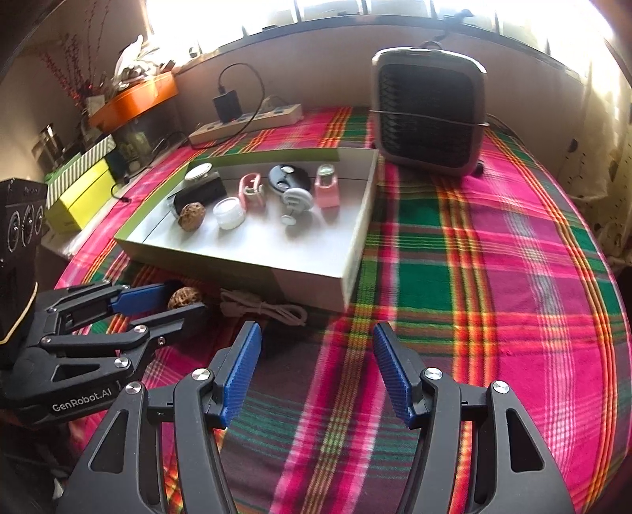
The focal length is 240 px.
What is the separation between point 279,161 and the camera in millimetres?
237

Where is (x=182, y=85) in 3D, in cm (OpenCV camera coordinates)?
(-35.4, -48.3, 44.9)

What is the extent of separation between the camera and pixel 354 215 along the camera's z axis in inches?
7.62

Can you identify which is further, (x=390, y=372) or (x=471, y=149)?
(x=471, y=149)

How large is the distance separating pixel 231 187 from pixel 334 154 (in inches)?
4.96

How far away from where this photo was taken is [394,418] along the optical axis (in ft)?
0.322

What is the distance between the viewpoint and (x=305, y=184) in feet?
0.713

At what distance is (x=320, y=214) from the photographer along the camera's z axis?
0.201 m

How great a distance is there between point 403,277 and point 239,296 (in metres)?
0.107

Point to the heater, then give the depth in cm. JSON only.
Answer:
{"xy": [429, 115], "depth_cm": 17.4}

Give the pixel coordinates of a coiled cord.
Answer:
(263, 308)

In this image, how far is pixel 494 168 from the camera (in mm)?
225

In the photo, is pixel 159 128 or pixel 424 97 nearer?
pixel 424 97

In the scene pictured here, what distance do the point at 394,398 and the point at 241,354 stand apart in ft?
0.204

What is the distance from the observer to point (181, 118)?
52.4 cm

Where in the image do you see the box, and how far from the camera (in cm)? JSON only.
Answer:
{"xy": [316, 277], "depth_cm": 11.9}

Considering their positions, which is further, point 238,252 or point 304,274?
point 238,252

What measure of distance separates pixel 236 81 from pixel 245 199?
0.449m

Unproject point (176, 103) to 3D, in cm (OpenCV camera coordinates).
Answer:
(-38.6, -45.1, 48.8)

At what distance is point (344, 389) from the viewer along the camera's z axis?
0.113m
